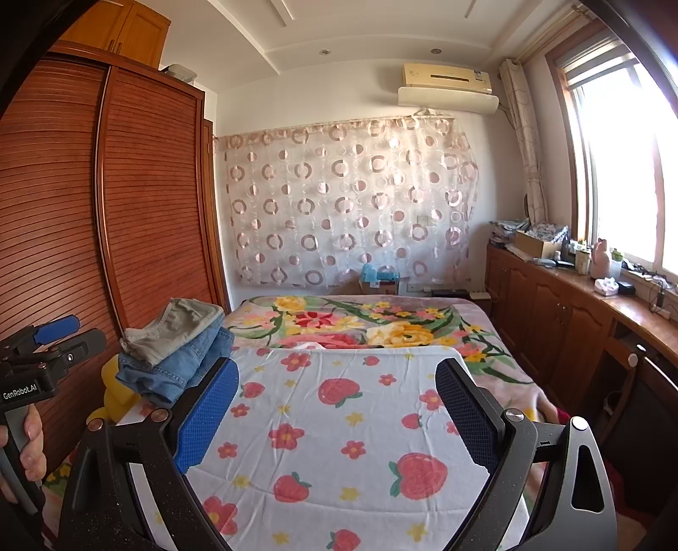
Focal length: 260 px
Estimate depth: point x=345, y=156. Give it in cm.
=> 211 cm
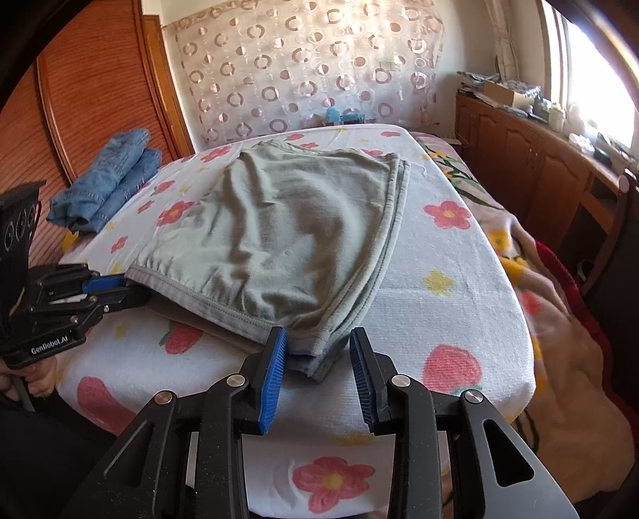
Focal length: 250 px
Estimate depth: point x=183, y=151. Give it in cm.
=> 135 cm
